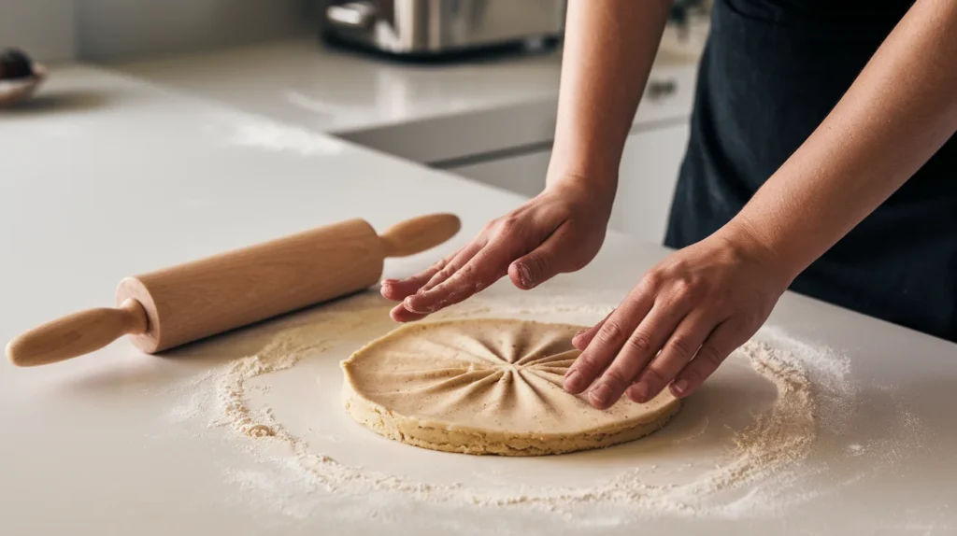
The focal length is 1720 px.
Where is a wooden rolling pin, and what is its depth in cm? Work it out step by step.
Position in the image: (233, 290)
Opposite edges: (7, 356), (459, 221)
Size in the image = √((459 - 7)² + (356 - 221)²) = 472 px
Real size ≈ 34.6 cm
Distance from the camera = focal length × real size / size in the image = 1720 × 34.6 / 472 = 126.1 cm
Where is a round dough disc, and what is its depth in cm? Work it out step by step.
Position in the image: (486, 390)
Opposite edges: (346, 373), (673, 414)
Size in the image = √((673 - 346)² + (414 - 373)²) = 330 px
Real size ≈ 22.2 cm
Distance from the camera = focal length × real size / size in the image = 1720 × 22.2 / 330 = 115.7 cm
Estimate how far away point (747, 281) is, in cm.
115.4
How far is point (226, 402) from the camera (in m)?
1.171
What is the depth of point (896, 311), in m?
1.506
